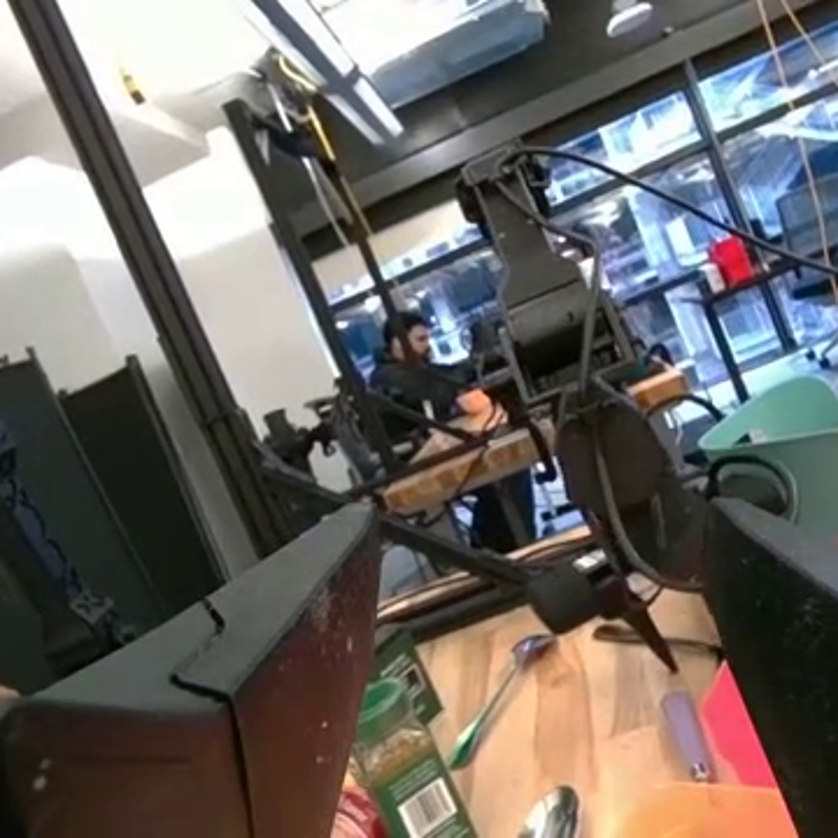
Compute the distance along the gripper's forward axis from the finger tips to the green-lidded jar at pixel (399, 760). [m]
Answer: Around 0.228m
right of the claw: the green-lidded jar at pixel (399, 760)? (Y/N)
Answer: N
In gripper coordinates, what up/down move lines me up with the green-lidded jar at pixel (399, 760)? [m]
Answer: Down 0.270m
